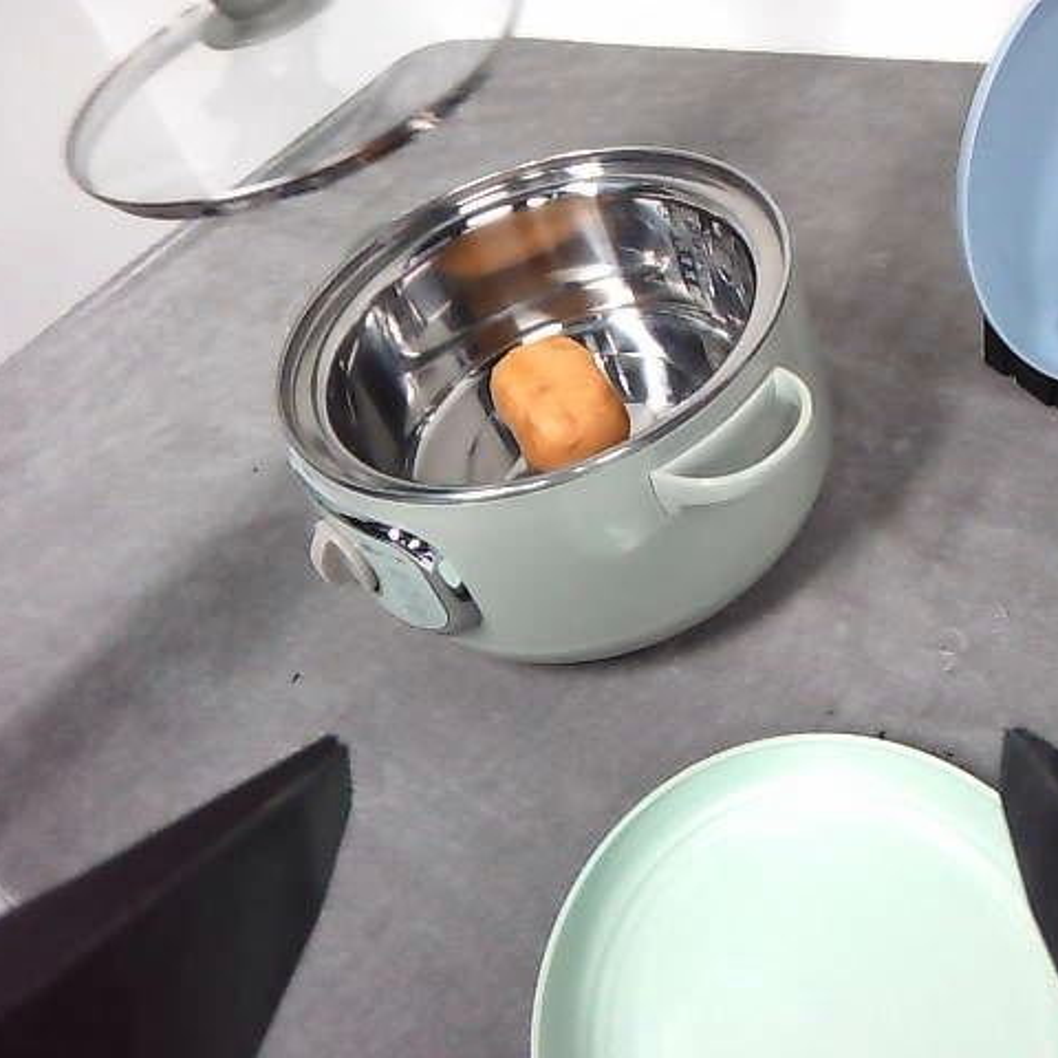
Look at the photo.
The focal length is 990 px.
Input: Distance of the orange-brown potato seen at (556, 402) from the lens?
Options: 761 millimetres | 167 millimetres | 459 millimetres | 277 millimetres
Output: 459 millimetres
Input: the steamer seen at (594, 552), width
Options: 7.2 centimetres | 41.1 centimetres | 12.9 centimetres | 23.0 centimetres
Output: 23.0 centimetres
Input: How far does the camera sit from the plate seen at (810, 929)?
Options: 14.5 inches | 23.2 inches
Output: 14.5 inches
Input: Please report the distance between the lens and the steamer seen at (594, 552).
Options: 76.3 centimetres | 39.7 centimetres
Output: 39.7 centimetres
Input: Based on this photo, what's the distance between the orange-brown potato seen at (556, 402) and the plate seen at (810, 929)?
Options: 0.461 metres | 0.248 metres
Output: 0.248 metres
